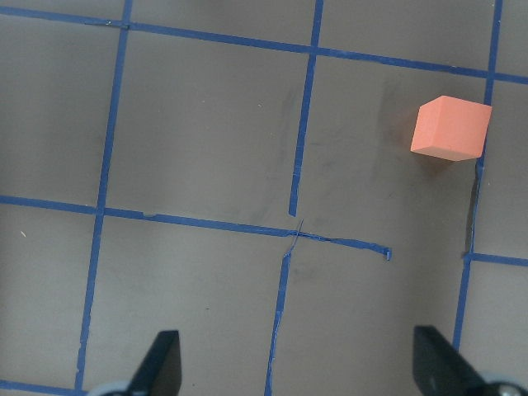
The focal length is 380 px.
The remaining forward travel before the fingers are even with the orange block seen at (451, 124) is twenty-nine centimetres.
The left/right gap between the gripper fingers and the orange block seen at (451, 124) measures twenty centimetres to the right.
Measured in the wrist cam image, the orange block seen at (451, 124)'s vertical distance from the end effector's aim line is eleven centimetres up.
